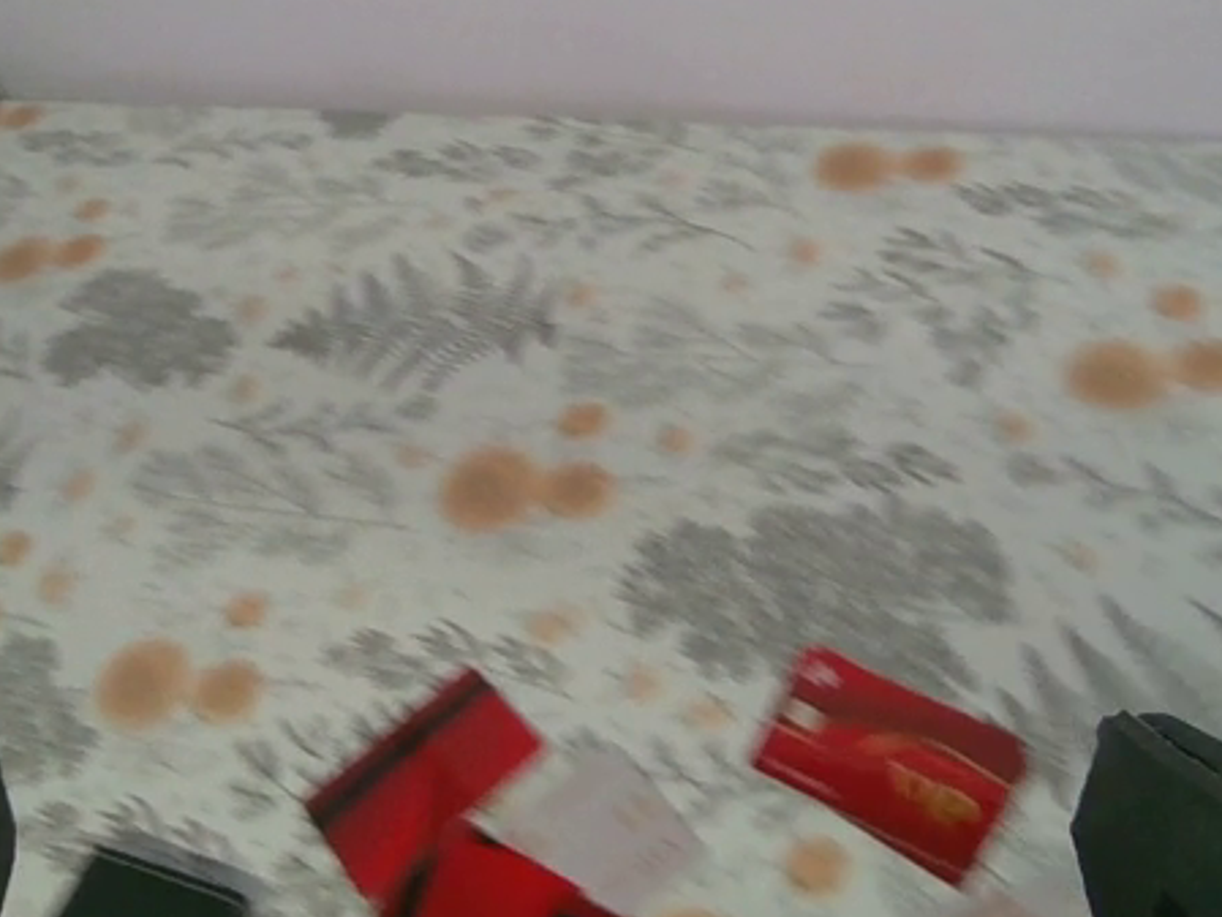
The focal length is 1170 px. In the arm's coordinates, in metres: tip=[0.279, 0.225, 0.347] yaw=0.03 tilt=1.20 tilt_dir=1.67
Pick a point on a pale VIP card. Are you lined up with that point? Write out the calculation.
Pale VIP card: at (586, 814)
Going straight down, the gripper lands: below the picture
Error right in the picture ≈ -0.053 m
Error up in the picture ≈ 0.133 m
Picture right, in the arm's axes = (cos(yaw), sin(yaw)) = (cos(0.03), sin(0.03)) = (1.000, 0.030)
Picture up, in the arm's axes = (-sin(yaw), cos(yaw)) = (-0.030, 1.000)
Move = error right · picture right + error up · picture up = -0.053 · (1.000, 0.030) + 0.133 · (-0.030, 1.000) = (-0.057, 0.131) m
New position = tip + move = (0.279, 0.225) + (-0.057, 0.131) = (0.222, 0.356) m
Length of the move = √((-0.057)² + 0.131²) = 0.143 m
Lined up (within 0.02 m)? 0.143 ≥ 0.02, so no
